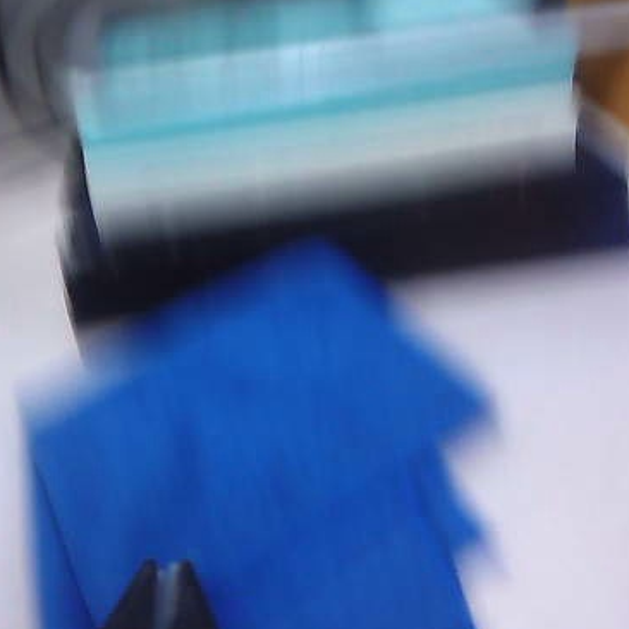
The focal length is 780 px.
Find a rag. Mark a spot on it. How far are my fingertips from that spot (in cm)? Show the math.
Where the fingertips would meet: at (165, 571), depth ≈ 9.6 cm
Rag: at (256, 458), depth ≈ 31.5 cm
Ahead = object depth - fingertip depth = 31.5 - 9.6 = 21.9 cm
Right of the fingertips ≈ 1.6 cm
Down from the fingertips ≈ 4.0 cm
Distance = sqrt(ahead^2 + right^2 + down^2) = sqrt(21.9^2 + 1.6^2 + 4.0^2) = 22.3 cm
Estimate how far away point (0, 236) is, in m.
0.544
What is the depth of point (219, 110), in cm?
40.2
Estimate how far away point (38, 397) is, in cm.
38.7
